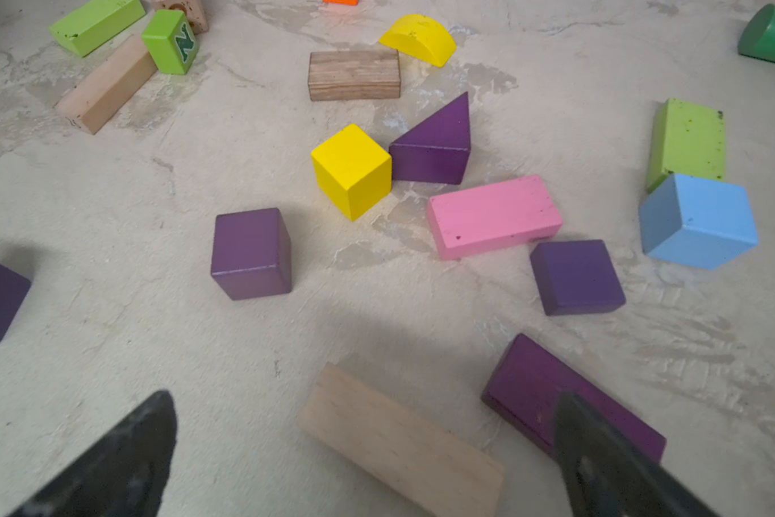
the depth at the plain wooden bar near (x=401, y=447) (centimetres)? 14.2
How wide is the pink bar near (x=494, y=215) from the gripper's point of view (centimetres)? 3.1
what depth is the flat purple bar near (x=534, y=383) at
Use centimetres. 15.2
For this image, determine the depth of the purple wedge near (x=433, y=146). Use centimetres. 19.6
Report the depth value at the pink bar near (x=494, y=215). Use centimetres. 19.2
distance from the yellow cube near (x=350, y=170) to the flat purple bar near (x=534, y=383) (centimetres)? 11.7
